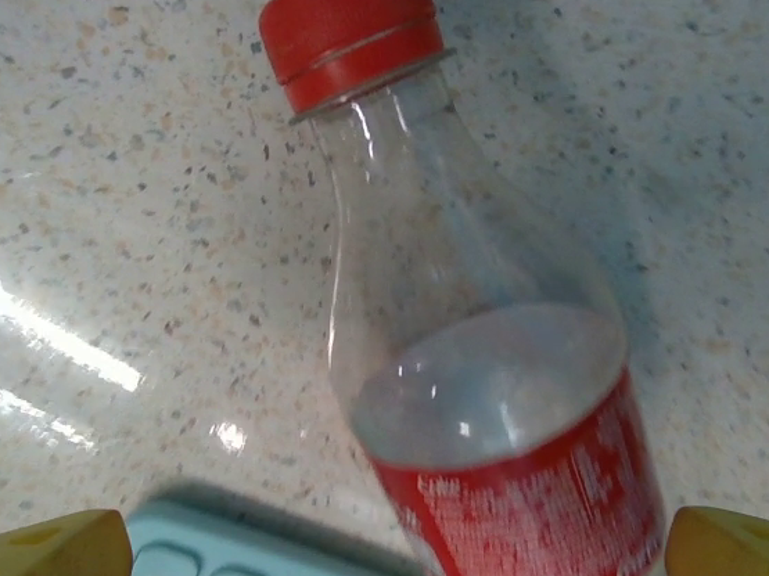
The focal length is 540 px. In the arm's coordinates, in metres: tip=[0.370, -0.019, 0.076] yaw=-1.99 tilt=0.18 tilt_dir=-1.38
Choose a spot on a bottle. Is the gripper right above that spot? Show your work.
Bottle: at (439, 382)
Spot straight below the gripper: (384, 481)
Offset right in the picture ≈ 0.011 m
Offset up in the picture ≈ 0.020 m
Picture right, in the arm's axes = (cos(yaw), sin(yaw)) = (cos(-1.99), sin(-1.99)) = (-0.407, -0.913)
Picture up, in the arm's axes = (-sin(yaw), cos(yaw)) = (0.913, -0.407)
Move = offset right × picture right + offset up × picture up = 0.011 × (-0.407, -0.913) + 0.020 × (0.913, -0.407) = (0.014, -0.018) m
Target = tip + move = (0.370, -0.019) + (0.014, -0.018) = (0.384, -0.037) m
Distance to move = √(0.014² + (-0.018)²) = 0.023 m
Lined up (within 0.02 m)? 0.023 ≥ 0.02, so no
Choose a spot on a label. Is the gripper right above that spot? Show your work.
Label: at (539, 536)
Spot straight below the gripper: (384, 481)
Offset right in the picture ≈ 0.028 m
Offset up in the picture ≈ -0.006 m
Picture right, in the arm's axes = (cos(yaw), sin(yaw)) = (cos(-1.99), sin(-1.99)) = (-0.407, -0.913)
Picture up, in the arm's axes = (-sin(yaw), cos(yaw)) = (0.913, -0.407)
Move = offset right × picture right + offset up × picture up = 0.028 × (-0.407, -0.913) + (-0.006) × (0.913, -0.407) = (-0.017, -0.023) m
Target = tip + move = (0.370, -0.019) + (-0.017, -0.023) = (0.353, -0.042) m
Distance to move = √((-0.017)² + (-0.023)²) = 0.029 m
Lined up (within 0.02 m)? 0.029 ≥ 0.02, so no
